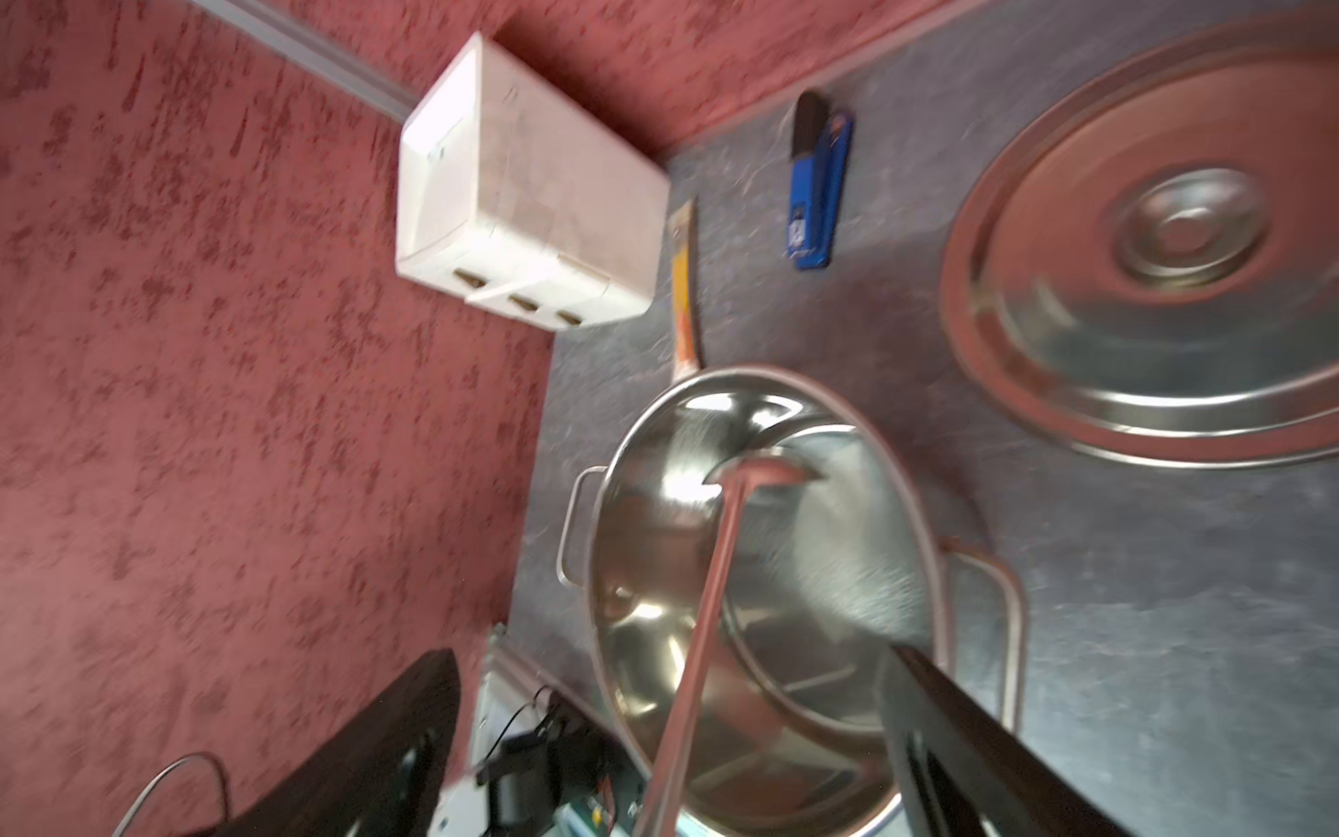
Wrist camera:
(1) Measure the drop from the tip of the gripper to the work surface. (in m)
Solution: 0.341
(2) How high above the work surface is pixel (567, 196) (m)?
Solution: 0.154
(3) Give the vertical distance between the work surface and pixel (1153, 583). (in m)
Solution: 0.000
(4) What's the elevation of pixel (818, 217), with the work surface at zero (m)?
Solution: 0.028
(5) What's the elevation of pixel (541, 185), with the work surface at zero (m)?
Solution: 0.188
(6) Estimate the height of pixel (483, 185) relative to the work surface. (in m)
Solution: 0.248
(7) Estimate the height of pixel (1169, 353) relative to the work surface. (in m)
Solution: 0.016
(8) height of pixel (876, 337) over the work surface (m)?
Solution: 0.000
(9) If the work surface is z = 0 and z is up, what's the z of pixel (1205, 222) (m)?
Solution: 0.028
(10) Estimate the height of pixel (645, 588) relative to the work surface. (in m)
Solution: 0.115
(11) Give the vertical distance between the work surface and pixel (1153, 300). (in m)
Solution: 0.017
